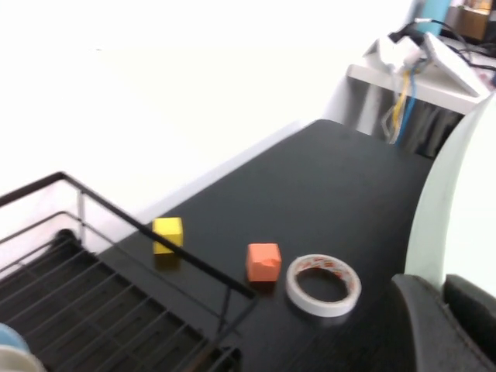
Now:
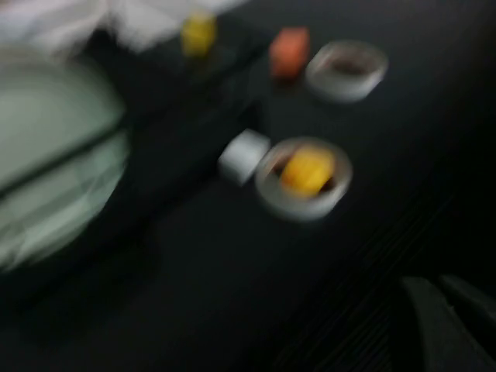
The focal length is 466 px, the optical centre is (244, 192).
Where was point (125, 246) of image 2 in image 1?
out of view
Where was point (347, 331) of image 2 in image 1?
out of view
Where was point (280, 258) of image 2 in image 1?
out of view
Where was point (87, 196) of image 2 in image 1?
out of view
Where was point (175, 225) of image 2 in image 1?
out of view
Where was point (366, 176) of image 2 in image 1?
out of view
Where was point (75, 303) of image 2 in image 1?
out of view
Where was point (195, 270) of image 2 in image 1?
out of view
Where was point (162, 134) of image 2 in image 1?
out of view
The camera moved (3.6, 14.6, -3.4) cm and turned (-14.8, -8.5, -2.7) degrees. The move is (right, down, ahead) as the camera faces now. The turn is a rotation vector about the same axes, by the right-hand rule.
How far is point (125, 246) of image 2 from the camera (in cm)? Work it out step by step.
In image 1: out of view, so can't triangulate
Depth by eye ≈ 47.9 cm
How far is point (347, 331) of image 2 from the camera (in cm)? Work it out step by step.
In image 1: out of view, so can't triangulate
Depth by eye ≈ 42.3 cm
